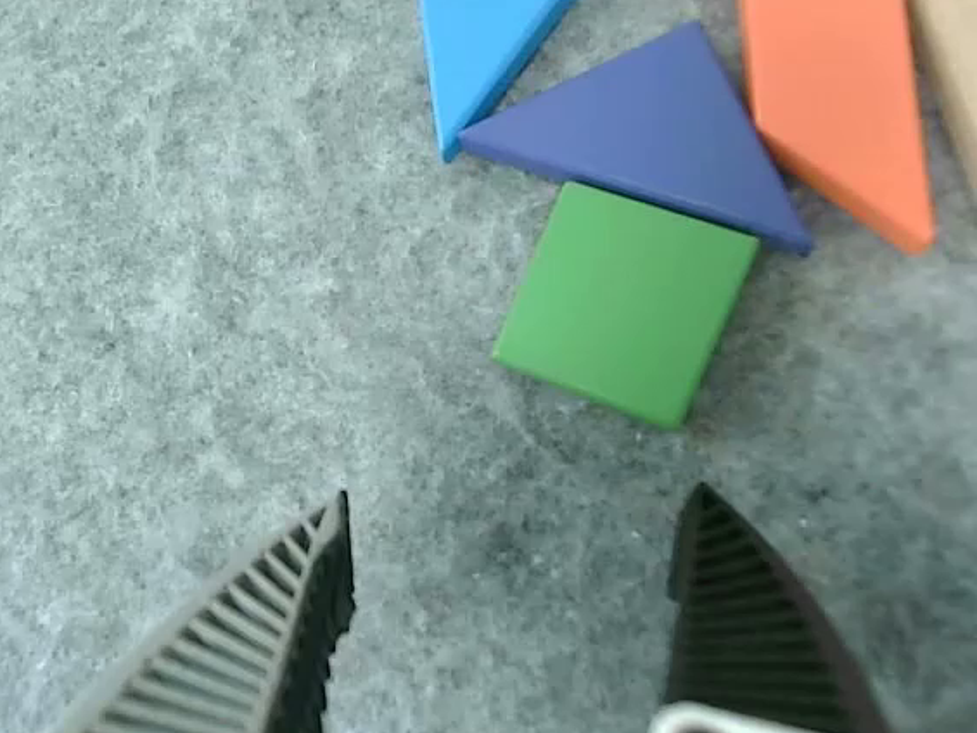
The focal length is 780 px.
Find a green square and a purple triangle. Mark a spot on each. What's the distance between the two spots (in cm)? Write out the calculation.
Green square: pixel (626, 299), depth ≈ 12.2 cm
Purple triangle: pixel (649, 127), depth ≈ 12.5 cm
Offset in the image plane ≈ 2.8 cm
Depth offset = 12.5 − 12.2 = 0.3 cm
Distance = √(offset in the image plane² + depth offset²) = √(2.8² + 0.3²) = 2.8 cm
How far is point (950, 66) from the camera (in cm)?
11.5
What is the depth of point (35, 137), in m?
0.173
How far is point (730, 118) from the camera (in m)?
0.122
